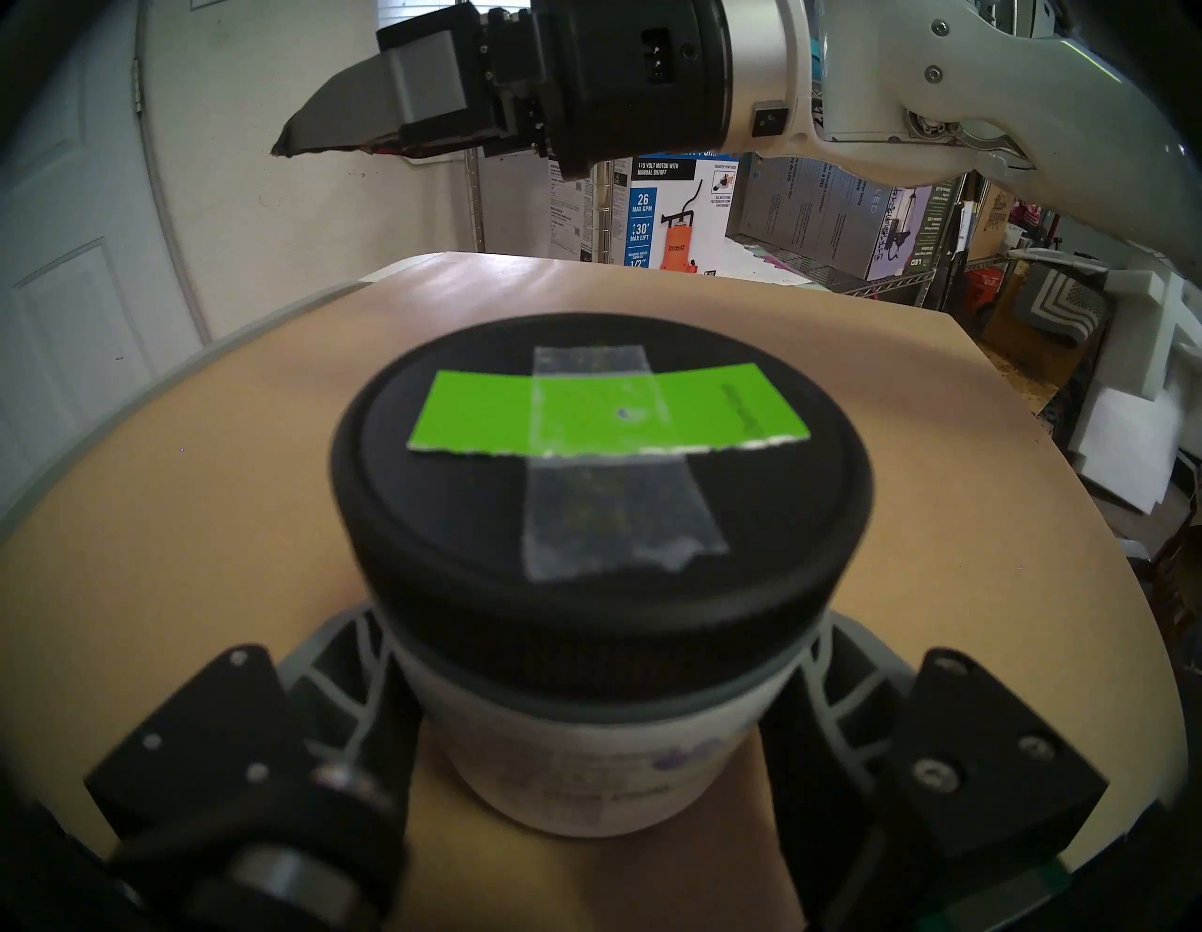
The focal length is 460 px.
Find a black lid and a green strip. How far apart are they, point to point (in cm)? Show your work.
Black lid: pixel (432, 519), depth ≈ 5.0 cm
Green strip: pixel (698, 409), depth ≈ 6.8 cm
Gap across the image ≈ 3.7 cm
Depth gap = 6.8 - 5.0 = 1.8 cm
Straight-line distance = √(gap across the image² + depth gap²) = √(3.7² + 1.8²) = 4.1 cm
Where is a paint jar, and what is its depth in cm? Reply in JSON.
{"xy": [598, 619], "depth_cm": 4.3}
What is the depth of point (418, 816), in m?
0.085
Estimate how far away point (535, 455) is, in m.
0.059
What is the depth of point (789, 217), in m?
1.145
